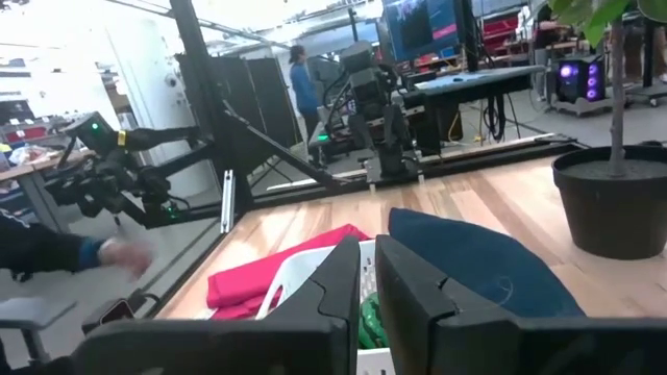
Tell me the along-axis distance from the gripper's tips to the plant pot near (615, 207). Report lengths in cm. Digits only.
21.9
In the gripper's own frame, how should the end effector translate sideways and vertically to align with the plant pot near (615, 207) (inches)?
10.9 right and 3.3 down
